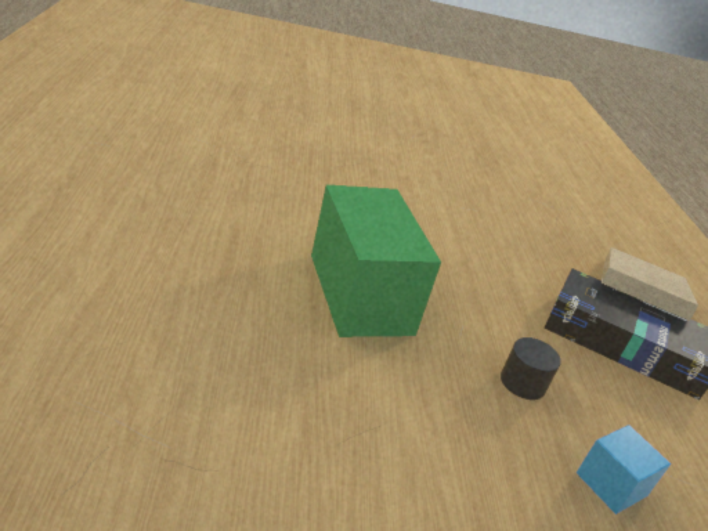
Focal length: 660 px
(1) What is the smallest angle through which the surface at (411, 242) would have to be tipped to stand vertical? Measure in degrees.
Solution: 90°
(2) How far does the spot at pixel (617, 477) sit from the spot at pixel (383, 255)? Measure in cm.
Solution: 17.6 cm
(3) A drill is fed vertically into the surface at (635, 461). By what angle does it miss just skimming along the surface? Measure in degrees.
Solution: 90°
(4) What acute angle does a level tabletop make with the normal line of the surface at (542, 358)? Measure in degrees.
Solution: 90°
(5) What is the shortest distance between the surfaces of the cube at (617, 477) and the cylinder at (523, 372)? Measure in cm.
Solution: 5.1 cm
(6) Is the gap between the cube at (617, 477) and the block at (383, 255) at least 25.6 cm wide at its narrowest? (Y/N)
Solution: N
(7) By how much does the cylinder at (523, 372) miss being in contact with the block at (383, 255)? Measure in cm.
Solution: 5.9 cm
